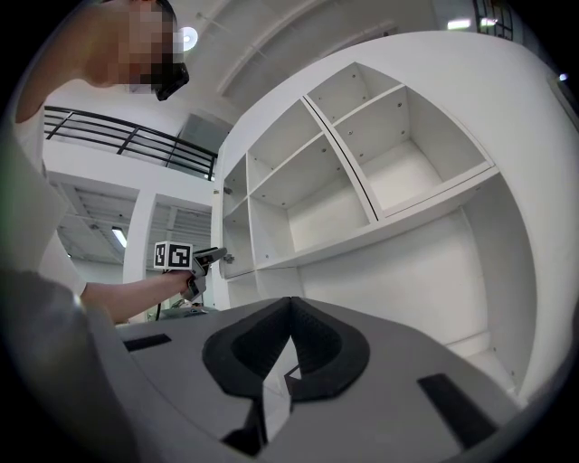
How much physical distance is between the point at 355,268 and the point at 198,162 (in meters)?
2.76

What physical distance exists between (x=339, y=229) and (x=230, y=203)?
26.14 inches

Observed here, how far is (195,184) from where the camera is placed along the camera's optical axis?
169.9 centimetres

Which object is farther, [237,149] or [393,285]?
[237,149]

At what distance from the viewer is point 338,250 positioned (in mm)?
409

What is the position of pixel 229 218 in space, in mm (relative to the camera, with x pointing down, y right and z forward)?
(-61, -341, 721)

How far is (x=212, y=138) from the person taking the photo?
124.44 inches

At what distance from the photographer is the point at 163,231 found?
227.8cm

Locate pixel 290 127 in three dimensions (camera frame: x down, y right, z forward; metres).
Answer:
(-0.520, 0.002, 0.597)

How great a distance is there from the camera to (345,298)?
1.572ft

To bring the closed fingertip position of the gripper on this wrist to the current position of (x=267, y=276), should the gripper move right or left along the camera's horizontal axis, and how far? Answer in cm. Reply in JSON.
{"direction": "left", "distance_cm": 7.9}

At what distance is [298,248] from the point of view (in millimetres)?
656

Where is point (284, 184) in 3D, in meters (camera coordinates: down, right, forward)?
(-0.189, -0.025, 0.551)

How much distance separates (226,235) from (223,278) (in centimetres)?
23.3

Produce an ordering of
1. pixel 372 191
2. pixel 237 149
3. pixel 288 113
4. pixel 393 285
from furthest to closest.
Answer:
pixel 237 149 → pixel 288 113 → pixel 393 285 → pixel 372 191

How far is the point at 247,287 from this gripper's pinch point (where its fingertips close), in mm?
669

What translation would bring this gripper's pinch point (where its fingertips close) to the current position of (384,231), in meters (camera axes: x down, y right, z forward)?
(-0.047, 0.229, 0.181)

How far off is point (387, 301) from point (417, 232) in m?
0.25

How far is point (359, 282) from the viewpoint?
1.489ft

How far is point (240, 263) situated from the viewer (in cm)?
71.9

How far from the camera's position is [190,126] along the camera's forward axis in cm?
253.7

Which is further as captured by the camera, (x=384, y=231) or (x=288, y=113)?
(x=288, y=113)

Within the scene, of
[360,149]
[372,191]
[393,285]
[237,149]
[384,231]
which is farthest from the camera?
[237,149]

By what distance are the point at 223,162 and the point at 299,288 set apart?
2082mm

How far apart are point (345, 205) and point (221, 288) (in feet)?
4.30

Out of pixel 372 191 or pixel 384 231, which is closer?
pixel 372 191

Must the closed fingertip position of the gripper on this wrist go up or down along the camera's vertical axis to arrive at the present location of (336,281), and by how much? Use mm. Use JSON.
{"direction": "down", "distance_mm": 159}
